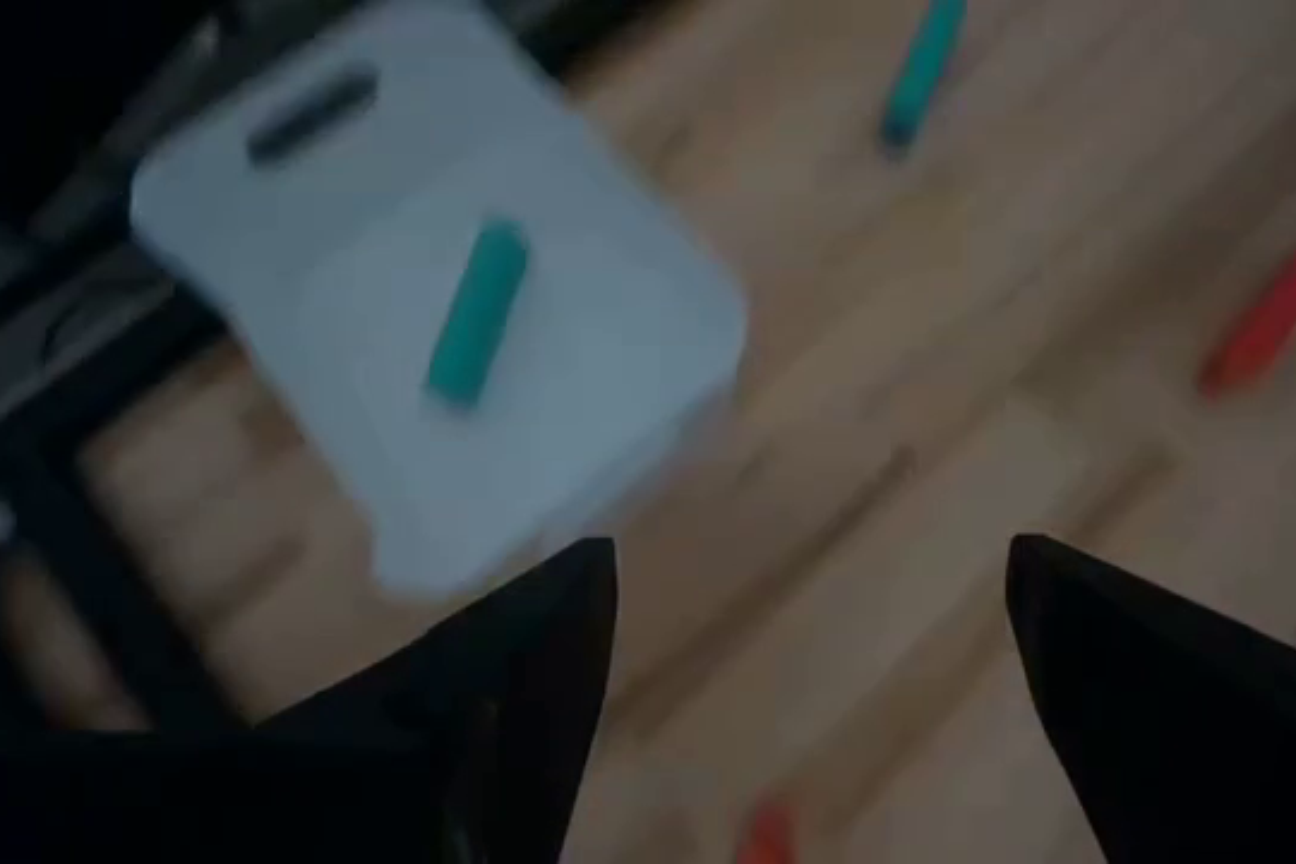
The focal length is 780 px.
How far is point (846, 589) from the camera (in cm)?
30.1
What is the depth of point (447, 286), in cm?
27.4
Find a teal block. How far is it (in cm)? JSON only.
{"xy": [471, 313], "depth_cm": 25.3}
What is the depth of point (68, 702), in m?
0.291
